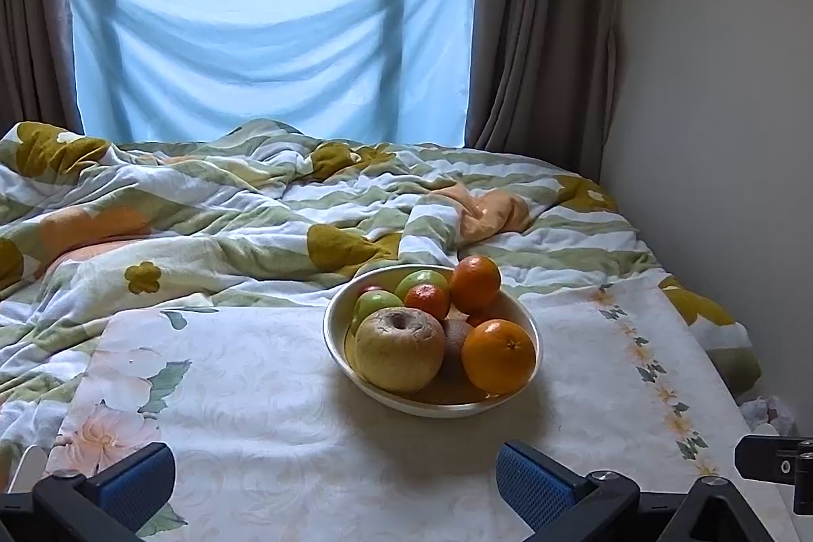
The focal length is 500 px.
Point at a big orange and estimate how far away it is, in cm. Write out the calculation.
Pixel: (497, 350)
Opposite edges: (485, 321), (510, 391)
Span in the image = √((510 - 485)² + (391 - 321)²) = 74 px
Actual span ≈ 5.6 cm
Depth = focal length · actual span / span in the image = 500 · 5.6 / 74 = 37.8 cm
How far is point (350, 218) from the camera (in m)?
1.028
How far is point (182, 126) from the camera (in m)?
1.509
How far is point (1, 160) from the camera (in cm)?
94.8
